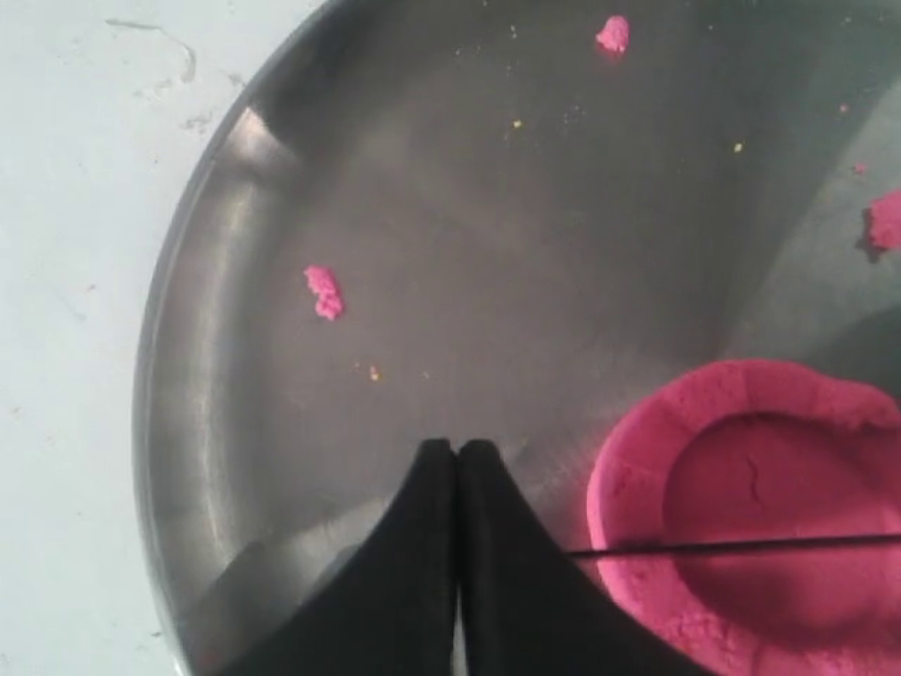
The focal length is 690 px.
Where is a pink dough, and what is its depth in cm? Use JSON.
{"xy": [887, 207], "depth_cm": 17.1}
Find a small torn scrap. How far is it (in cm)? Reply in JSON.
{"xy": [320, 280], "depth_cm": 17.7}
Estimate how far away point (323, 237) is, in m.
0.180
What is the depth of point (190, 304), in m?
0.170
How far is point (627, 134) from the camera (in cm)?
18.4
